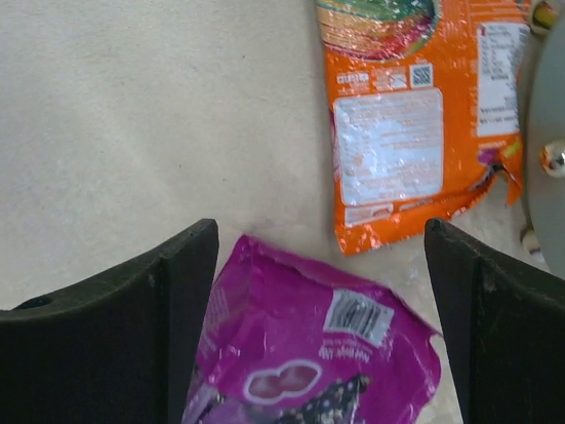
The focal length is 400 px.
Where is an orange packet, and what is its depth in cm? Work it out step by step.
Pixel: (425, 34)
Endpoints: (329, 98), (516, 108)
Apparent size = √((516 − 329)² + (108 − 98)²) = 187 px
Physical size ≈ 10.4 cm
Depth = focal length × physical size / apparent size = 400 × 10.4 / 187 = 22.2 cm
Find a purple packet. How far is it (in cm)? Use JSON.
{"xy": [309, 342], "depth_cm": 19.8}
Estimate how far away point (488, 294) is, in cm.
9.3
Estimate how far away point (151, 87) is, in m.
0.211
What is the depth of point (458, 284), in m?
0.113
